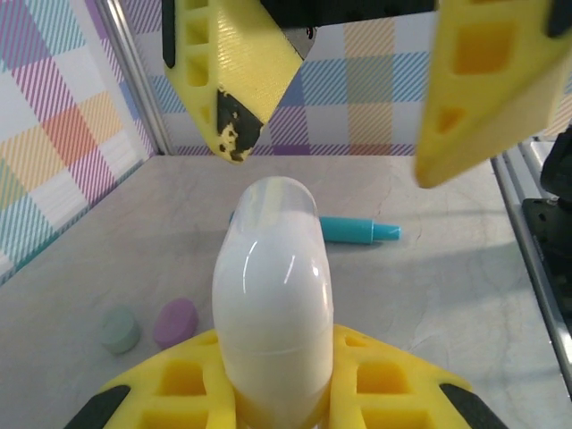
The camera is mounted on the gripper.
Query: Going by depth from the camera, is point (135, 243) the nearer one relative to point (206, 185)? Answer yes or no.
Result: yes
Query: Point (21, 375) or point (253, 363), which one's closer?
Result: point (253, 363)
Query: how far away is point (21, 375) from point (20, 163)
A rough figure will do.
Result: about 0.35 m
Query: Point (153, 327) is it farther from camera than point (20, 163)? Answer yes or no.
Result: no
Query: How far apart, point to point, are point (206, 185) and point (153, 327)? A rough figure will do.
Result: about 0.32 m
